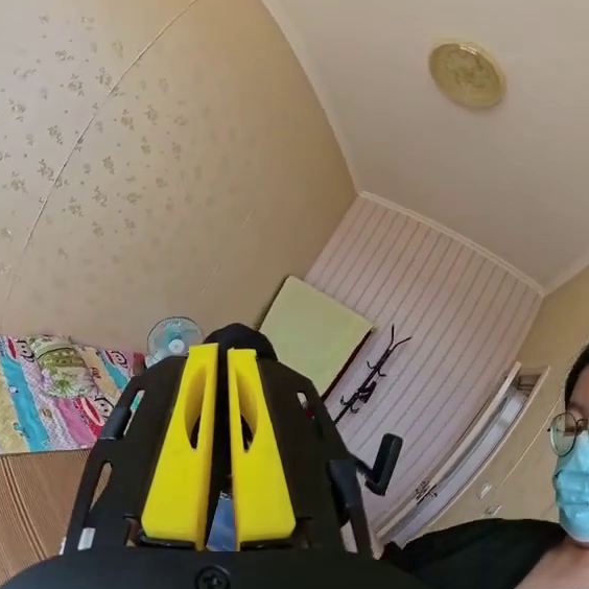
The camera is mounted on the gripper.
- Farther one, the spot at pixel (x=221, y=250) or the spot at pixel (x=17, y=394)?
- Farther: the spot at pixel (x=221, y=250)
- Farther one, the spot at pixel (x=347, y=224) or the spot at pixel (x=72, y=119)?
- Farther: the spot at pixel (x=347, y=224)
- Farther one, the spot at pixel (x=419, y=510) or the spot at pixel (x=419, y=363)?
- Farther: the spot at pixel (x=419, y=363)
- Is distance camera to the spot at pixel (x=390, y=283) smaller than 100 cm? (yes/no)
- no
- How far would I have to move to get from the spot at pixel (x=419, y=510) to the spot at pixel (x=419, y=363) in a straight line?
- ~115 cm
